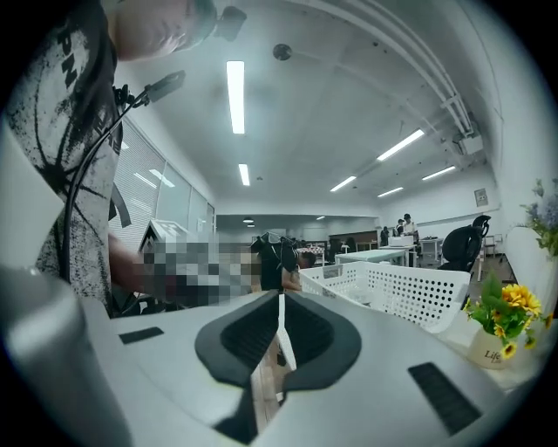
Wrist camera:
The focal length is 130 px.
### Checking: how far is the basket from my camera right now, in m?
0.28 metres.

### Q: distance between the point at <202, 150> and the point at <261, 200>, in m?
2.80 metres.

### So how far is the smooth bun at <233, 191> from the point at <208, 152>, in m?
Not in frame.

